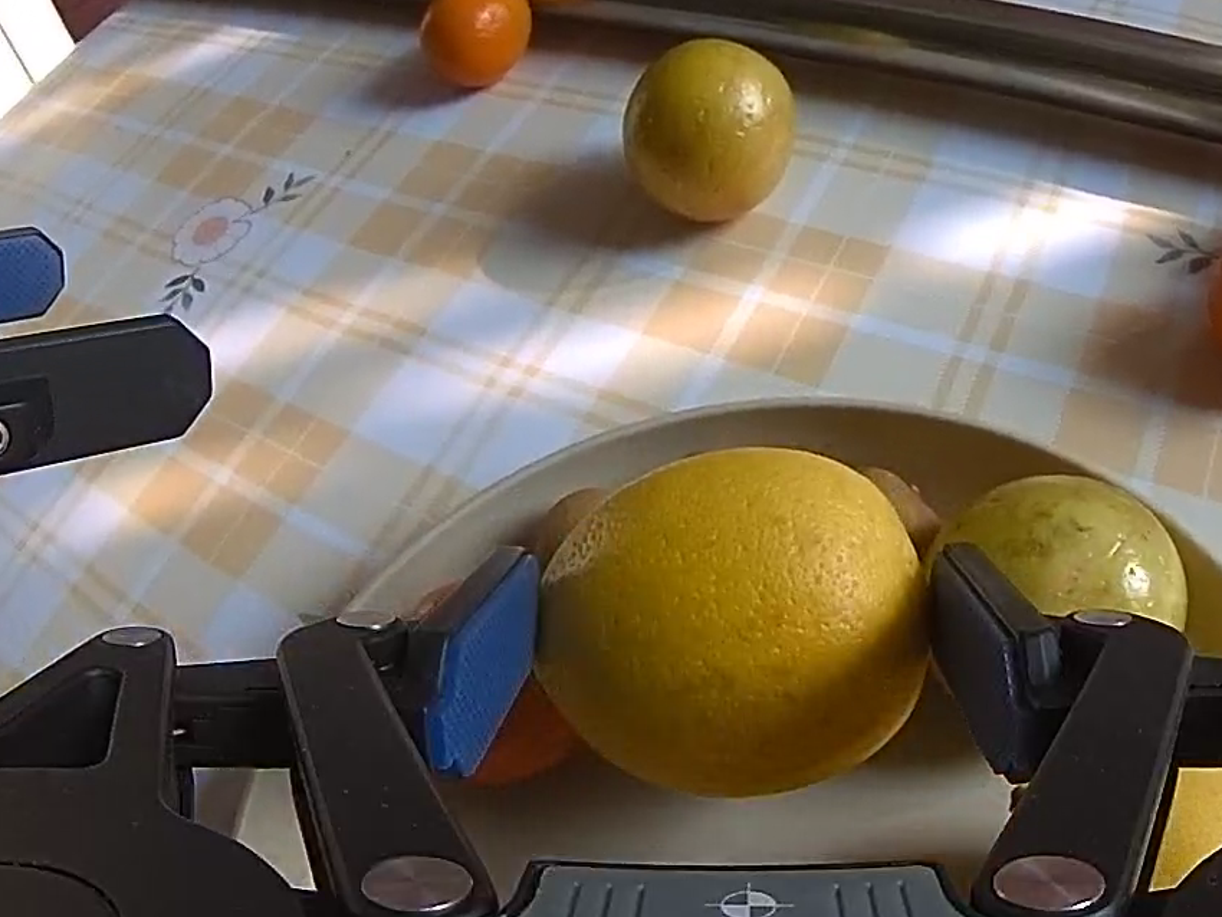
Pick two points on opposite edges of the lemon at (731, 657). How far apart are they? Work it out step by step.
True size ≈ 4.5 cm
Edges: (731, 450), (731, 796)
Size in the image = 796 - 450 = 346 px
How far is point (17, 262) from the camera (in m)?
0.168
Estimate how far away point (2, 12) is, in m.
1.010
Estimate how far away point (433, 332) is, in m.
0.283
